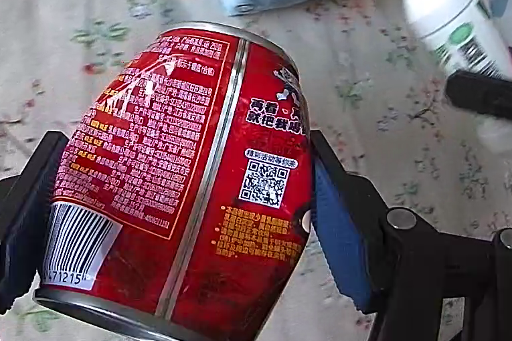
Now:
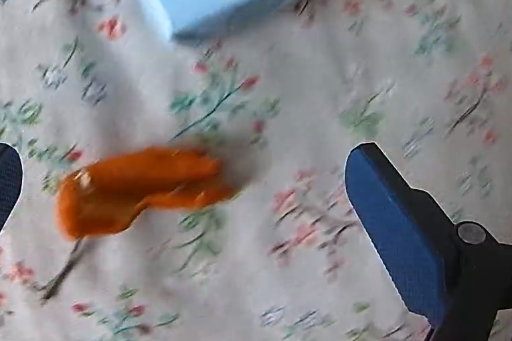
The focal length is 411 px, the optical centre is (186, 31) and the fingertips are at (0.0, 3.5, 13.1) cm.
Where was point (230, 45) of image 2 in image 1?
[264, 21]
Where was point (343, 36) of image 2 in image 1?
[337, 35]
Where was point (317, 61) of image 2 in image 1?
[320, 47]
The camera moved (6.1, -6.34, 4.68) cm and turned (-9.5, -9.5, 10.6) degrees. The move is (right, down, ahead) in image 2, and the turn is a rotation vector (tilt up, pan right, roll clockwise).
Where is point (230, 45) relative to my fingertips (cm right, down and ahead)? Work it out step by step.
Same point in image 1: (264, 21)
Lens distortion: small
With the camera's turn undone = (264, 21) rotated by (9.5, 9.5, -10.6) degrees = (330, -72)
Disparity in y = -72 - 45 = -117 px
Pixels from centre = -72 - 31 = -103 px
Depth = (focal length * move down - pixels from centre * move ahead) / disparity = (411 * (-6.34) - (-103) * 4.68) / (-117) = (-2605.74 - (-482.04)) / (-117) = -2123.7 / (-117) = 18.2 cm
Right of the camera = (x - centre x) * depth / focal length = (230 - 186) * 18.2 / 411 = 1.9 cm
Down from the camera = (y - centre y) * depth / focal length = (45 - 31) * 18.2 / 411 = 0.6 cm
From the fingertips = (right, down, depth) - fingertips = (1.9, 0.6, 18.2) - (0.0, 3.5, 13.1) = (1.9, -2.9, 5.1) cm
Between the fingers? no
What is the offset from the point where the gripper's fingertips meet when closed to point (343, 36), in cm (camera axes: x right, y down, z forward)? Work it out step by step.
Same point in image 1: (337, 35)
Lens distortion: small
With the camera's turn undone = (337, 35) rotated by (9.5, 9.5, -10.6) degrees = (415, -74)
Disparity in y = -74 - 36 = -110 px
Pixels from centre = -74 - 31 = -105 px
Depth = (focal length * move down - pixels from centre * move ahead) / disparity = (411 * (-6.34) - (-105) * 4.68) / (-110) = (-2605.74 - (-491.4)) / (-110) = -2114.34 / (-110) = 19.2 cm
Right of the camera ≈ 7.7 cm
Down from the camera ≈ 0.3 cm
From the fingertips = (right, down, depth) - fingertips = (7.7, 0.3, 19.2) - (0.0, 3.5, 13.1) = (7.7, -3.2, 6.1) cm
Between the fingers? no
